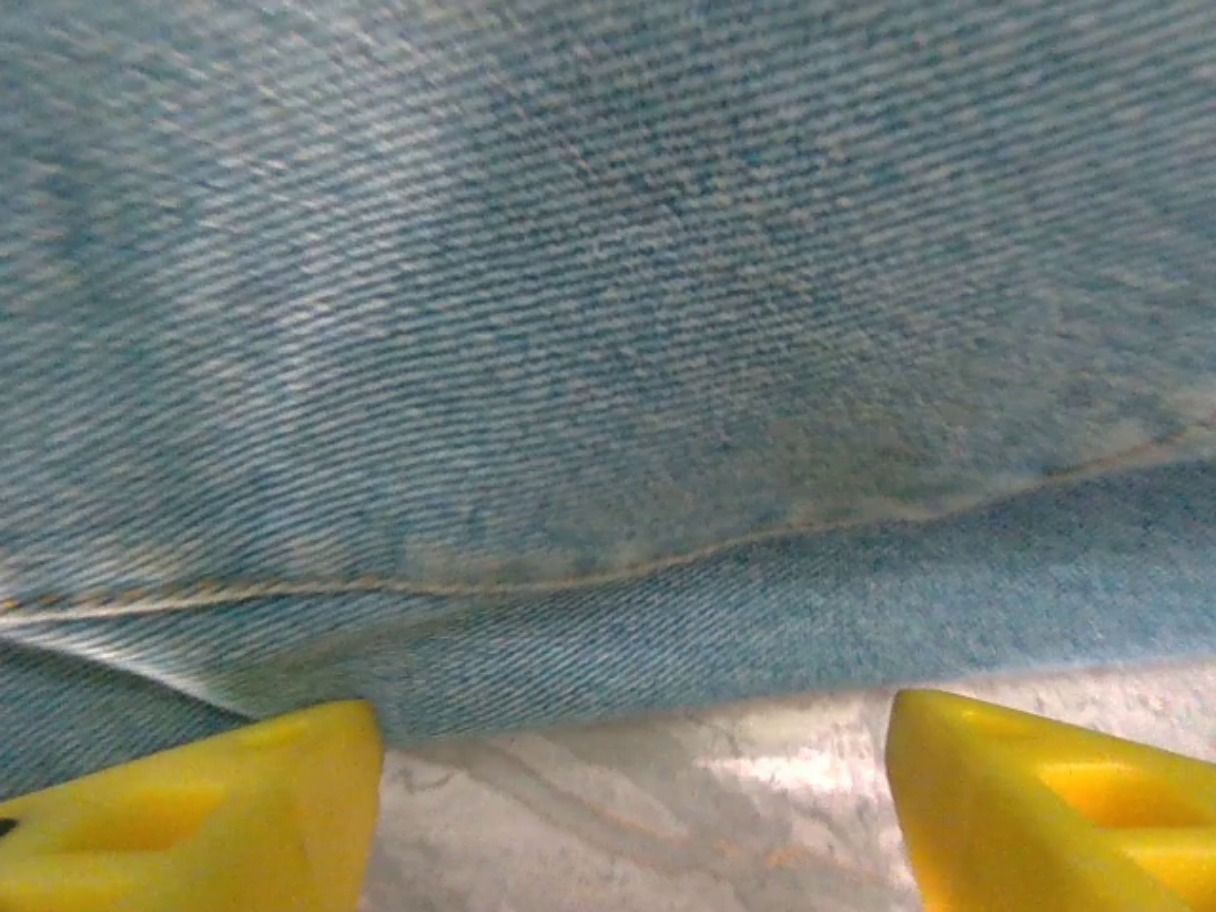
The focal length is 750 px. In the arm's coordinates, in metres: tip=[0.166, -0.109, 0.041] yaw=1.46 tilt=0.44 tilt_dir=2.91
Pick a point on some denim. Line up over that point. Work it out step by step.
Denim: pixel (487, 365)
Going straight down, the gripper lands at: (623, 709)
Error right in the picture ≈ -0.014 m
Error up in the picture ≈ 0.044 m
Picture right, in the arm's axes = (cos(yaw), sin(yaw)) = (cos(1.46), sin(1.46)) = (0.111, 0.994)
Picture up, in the arm's axes = (-sin(yaw), cos(yaw)) = (-0.994, 0.111)
Move = error right × picture right + error up × picture up = -0.014 × (0.111, 0.994) + 0.044 × (-0.994, 0.111) = (-0.045, -0.009) m
New position = tip + move = (0.166, -0.109) + (-0.045, -0.009) = (0.121, -0.118) m
Length of the move = √((-0.045)² + (-0.009)²) = 0.046 m
Lined up before moving (within 0.02 m)? 0.046 ≥ 0.02, so no
